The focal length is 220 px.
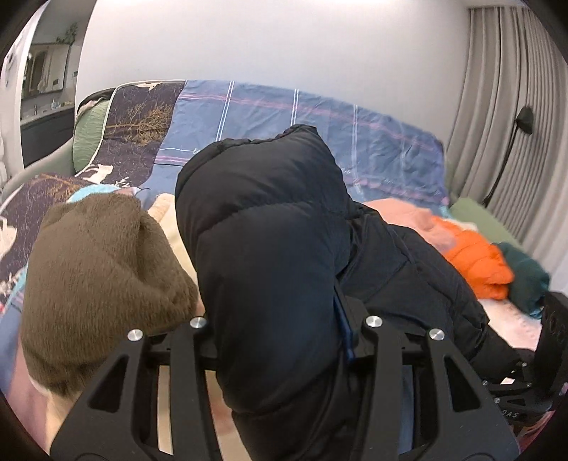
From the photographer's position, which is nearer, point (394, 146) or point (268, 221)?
point (268, 221)

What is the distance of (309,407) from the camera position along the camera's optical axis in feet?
0.218

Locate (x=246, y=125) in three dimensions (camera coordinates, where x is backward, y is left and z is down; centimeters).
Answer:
(-86.2, 16.4, -43.3)

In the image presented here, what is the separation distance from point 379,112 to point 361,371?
4.533ft

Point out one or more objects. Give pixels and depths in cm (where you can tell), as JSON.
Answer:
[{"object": "blue plaid sheet", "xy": [302, 117], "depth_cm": 91.5}, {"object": "orange puffer", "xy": [476, 262]}, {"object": "teal garment", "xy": [525, 280]}, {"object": "black puffer jacket", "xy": [270, 227], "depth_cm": 8.6}, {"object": "brown fleece garment", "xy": [99, 277]}]

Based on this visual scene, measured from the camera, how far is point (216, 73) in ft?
2.915

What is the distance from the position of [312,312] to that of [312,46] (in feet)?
4.212

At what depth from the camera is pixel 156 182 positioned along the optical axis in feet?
2.085

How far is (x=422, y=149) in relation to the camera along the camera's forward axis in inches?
41.25

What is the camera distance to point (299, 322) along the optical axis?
0.254ft

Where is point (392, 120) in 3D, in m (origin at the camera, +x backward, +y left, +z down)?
(-1.011, -0.603, -0.593)

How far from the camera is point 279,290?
3.11 inches

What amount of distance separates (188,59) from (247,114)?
0.518 metres

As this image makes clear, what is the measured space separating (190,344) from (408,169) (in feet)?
4.085

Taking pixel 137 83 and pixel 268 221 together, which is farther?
pixel 137 83

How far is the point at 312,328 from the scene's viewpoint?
7.9 cm

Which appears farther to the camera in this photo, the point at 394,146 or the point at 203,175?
the point at 394,146

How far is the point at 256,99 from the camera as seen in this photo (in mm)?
869
